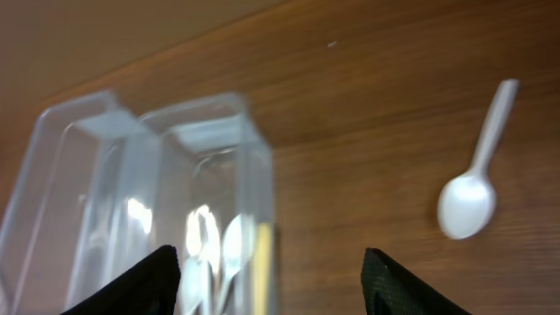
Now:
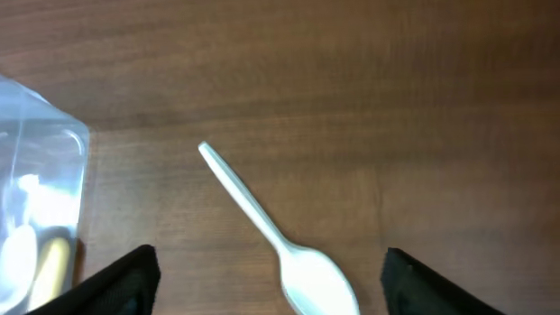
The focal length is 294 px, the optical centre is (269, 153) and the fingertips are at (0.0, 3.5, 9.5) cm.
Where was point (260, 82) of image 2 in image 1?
[396, 98]
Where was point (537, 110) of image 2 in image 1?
out of view
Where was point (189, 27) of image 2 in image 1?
[331, 69]
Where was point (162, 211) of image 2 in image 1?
[334, 199]
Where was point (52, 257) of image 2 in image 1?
[262, 237]
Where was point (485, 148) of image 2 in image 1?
out of view
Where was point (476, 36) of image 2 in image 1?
out of view
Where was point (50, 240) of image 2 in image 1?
[260, 224]
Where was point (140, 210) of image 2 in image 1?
[316, 201]
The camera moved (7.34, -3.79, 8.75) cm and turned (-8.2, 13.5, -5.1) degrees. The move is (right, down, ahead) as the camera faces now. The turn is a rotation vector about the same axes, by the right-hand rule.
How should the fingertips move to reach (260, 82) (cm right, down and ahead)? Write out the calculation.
Same point in image 1: (396, 98)
Lens distortion: small
Corrected for the turn = (396, 98) rotated by (8.2, -13.5, 5.1) degrees = (329, 67)
Disparity in x = 329 - 260 = 69 px
Pixels from centre = 329 - 269 = 60 px
Depth = (focal length × move right - pixels from centre × move ahead) / disparity = (294 × 7.34 - 60 × 8.75) / 69 = (2157.96 - 525) / 69 = 1632.96 / 69 = 23.7 cm
Right of the camera = (x - centre x) × depth / focal length = (260 - 269) × 23.7 / 294 = -0.7 cm
Down from the camera = (y - centre y) × depth / focal length = (82 - 153) × 23.7 / 294 = -5.7 cm
Offset = (right, down, depth) - fingertips = (-0.7, -5.7, 23.7) - (0.0, 3.5, 9.5) = (-0.7, -9.2, 14.2) cm
Between the fingers? no
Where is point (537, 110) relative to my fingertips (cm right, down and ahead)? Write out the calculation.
Same point in image 1: out of view, so can't triangulate
Estimated depth ≈ 21.3 cm
Right of the camera ≈ 19.7 cm
Down from the camera ≈ -3.1 cm
Offset = (right, down, depth) - fingertips = (19.7, -3.1, 21.3) - (0.0, 3.5, 9.5) = (19.7, -6.6, 11.8) cm
Between the fingers? no
